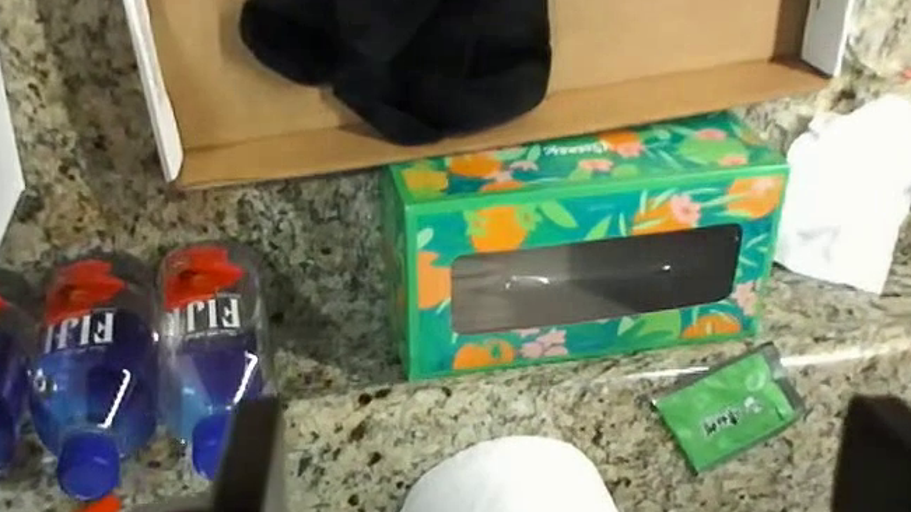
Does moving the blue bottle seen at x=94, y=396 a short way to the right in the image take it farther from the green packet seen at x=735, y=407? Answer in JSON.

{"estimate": "no"}

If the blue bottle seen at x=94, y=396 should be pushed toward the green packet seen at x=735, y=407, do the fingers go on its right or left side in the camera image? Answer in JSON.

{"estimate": "left"}

